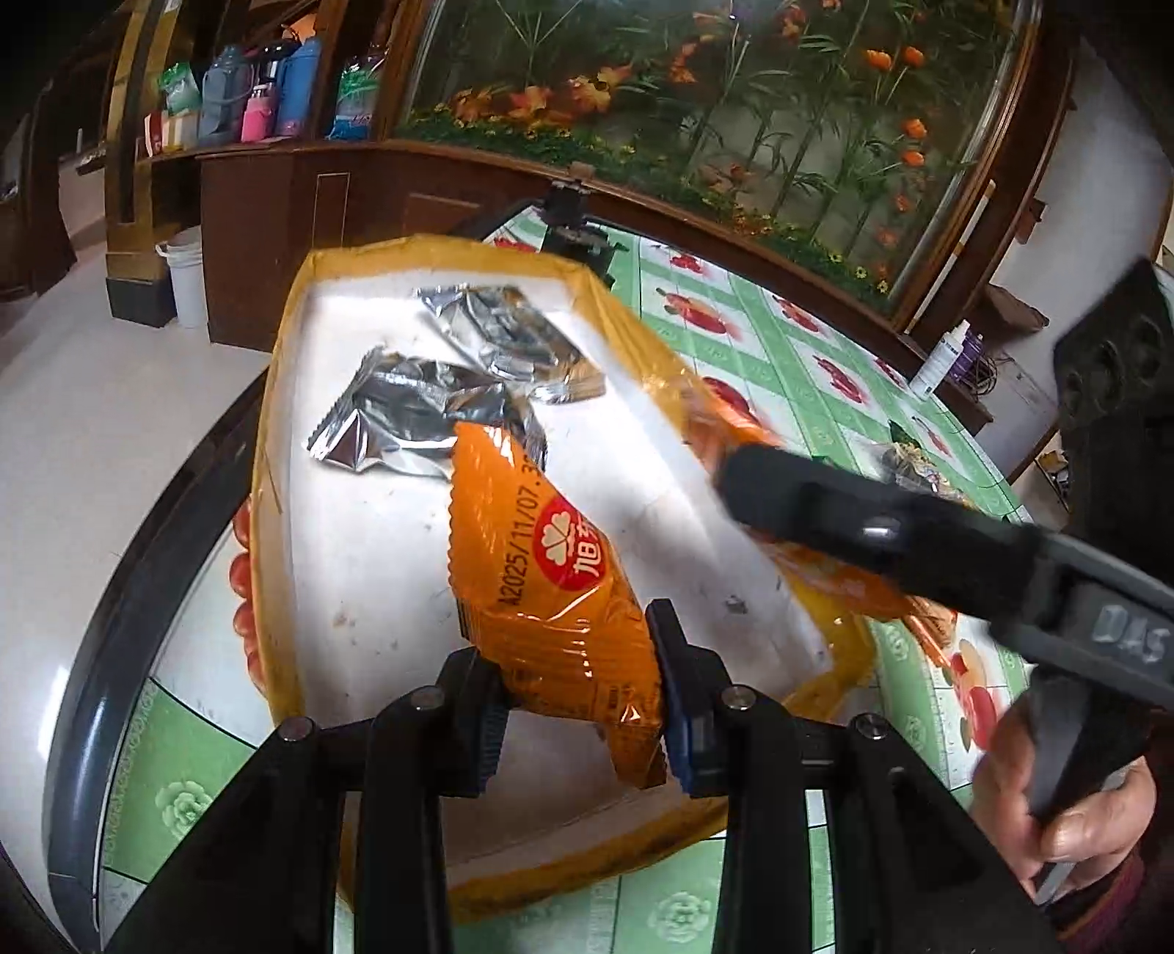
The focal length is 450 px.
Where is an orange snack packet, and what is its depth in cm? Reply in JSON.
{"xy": [544, 588], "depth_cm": 9.0}
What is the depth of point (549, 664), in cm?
9.1
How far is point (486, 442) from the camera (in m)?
0.09
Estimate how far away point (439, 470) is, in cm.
17.1
